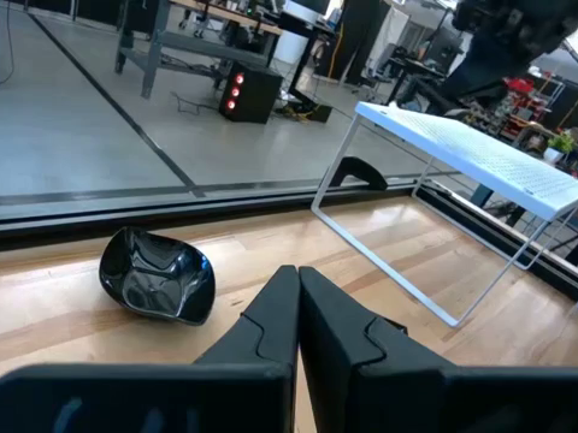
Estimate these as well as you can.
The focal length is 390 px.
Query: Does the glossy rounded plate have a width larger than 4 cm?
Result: Yes
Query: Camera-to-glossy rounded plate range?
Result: About 29.8 cm
